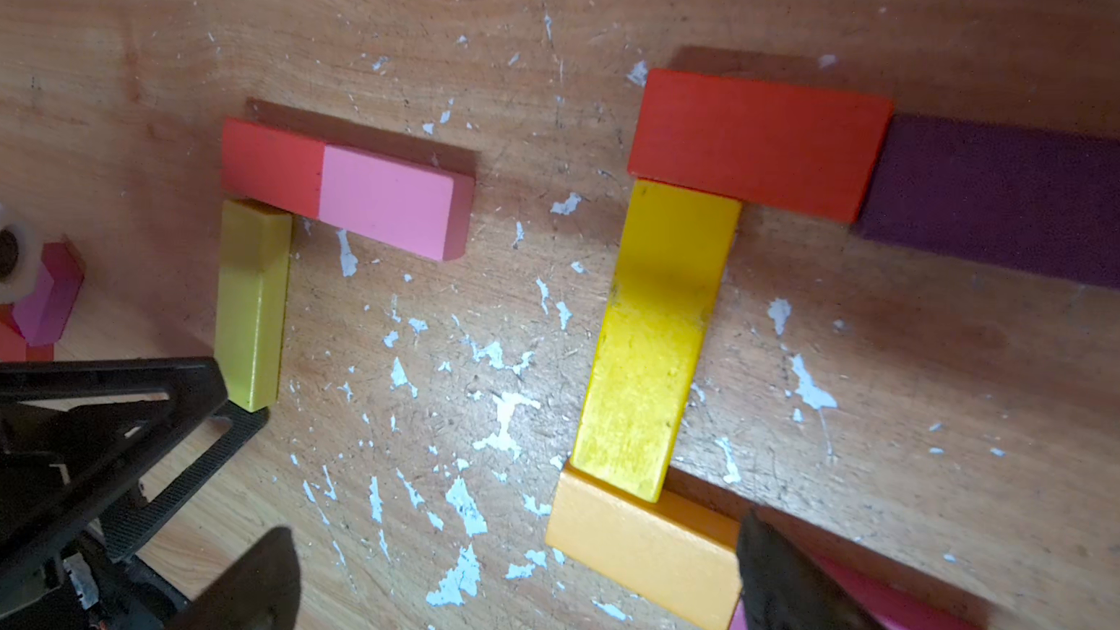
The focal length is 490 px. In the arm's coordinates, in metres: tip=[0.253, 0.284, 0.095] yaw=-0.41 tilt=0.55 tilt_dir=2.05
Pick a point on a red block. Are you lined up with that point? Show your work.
Red block: at (758, 141)
Spot straight below the gripper: (612, 421)
Offset right in the picture: about 0.036 m
Offset up in the picture: about 0.079 m
Picture right, in the arm's axes = (cos(yaw), sin(yaw)) = (cos(-0.41), sin(-0.41)) = (0.917, -0.399)
Picture up, in the arm's axes = (-sin(yaw), cos(yaw)) = (0.399, 0.917)
Move = offset right * picture right + offset up * picture up = 0.036 * (0.917, -0.399) + 0.079 * (0.399, 0.917) = (0.065, 0.058) m
New position = tip + move = (0.253, 0.284) + (0.065, 0.058) = (0.318, 0.342) m
Distance to move = sqrt(0.065^2 + 0.058^2) = 0.087 m
Lined up (within 0.02 m)? 0.087 >= 0.02, so no
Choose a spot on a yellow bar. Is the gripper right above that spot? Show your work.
Yellow bar: at (681, 225)
Spot straight below the gripper: (612, 421)
Offset right in the picture: about 0.018 m
Offset up in the picture: about 0.058 m
Picture right, in the arm's axes = (cos(yaw), sin(yaw)) = (cos(-0.41), sin(-0.41)) = (0.917, -0.399)
Picture up, in the arm's axes = (-sin(yaw), cos(yaw)) = (0.399, 0.917)
Move = offset right * picture right + offset up * picture up = 0.018 * (0.917, -0.399) + 0.058 * (0.399, 0.917) = (0.040, 0.046) m
New position = tip + move = (0.253, 0.284) + (0.040, 0.046) = (0.293, 0.330) m
Distance to move = sqrt(0.040^2 + 0.046^2) = 0.061 m
Lined up (within 0.02 m)? 0.061 >= 0.02, so no
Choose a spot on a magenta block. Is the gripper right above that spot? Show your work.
Magenta block: at (45, 310)
Spot straight below the gripper: (612, 421)
Offset right in the picture: about -0.355 m
Offset up in the picture: about 0.003 m
Picture right, in the arm's axes = (cos(yaw), sin(yaw)) = (cos(-0.41), sin(-0.41)) = (0.917, -0.399)
Picture up, in the arm's axes = (-sin(yaw), cos(yaw)) = (0.399, 0.917)
Move = offset right * picture right + offset up * picture up = -0.355 * (0.917, -0.399) + 0.003 * (0.399, 0.917) = (-0.324, 0.144) m
New position = tip + move = (0.253, 0.284) + (-0.324, 0.144) = (-0.071, 0.428) m
Distance to move = sqrt((-0.324)^2 + 0.144^2) = 0.355 m
Lined up (within 0.02 m)? 0.355 >= 0.02, so no
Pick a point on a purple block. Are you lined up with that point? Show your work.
Purple block: at (1095, 210)
Spot straight below the gripper: (612, 421)
Offset right in the picture: about 0.102 m
Offset up in the picture: about 0.063 m
Picture right, in the arm's axes = (cos(yaw), sin(yaw)) = (cos(-0.41), sin(-0.41)) = (0.917, -0.399)
Picture up, in the arm's axes = (-sin(yaw), cos(yaw)) = (0.399, 0.917)
Move = offset right * picture right + offset up * picture up = 0.102 * (0.917, -0.399) + 0.063 * (0.399, 0.917) = (0.119, 0.017) m
New position = tip + move = (0.253, 0.284) + (0.119, 0.017) = (0.372, 0.301) m
Distance to move = sqrt(0.119^2 + 0.017^2) = 0.120 m
Lined up (within 0.02 m)? 0.120 >= 0.02, so no
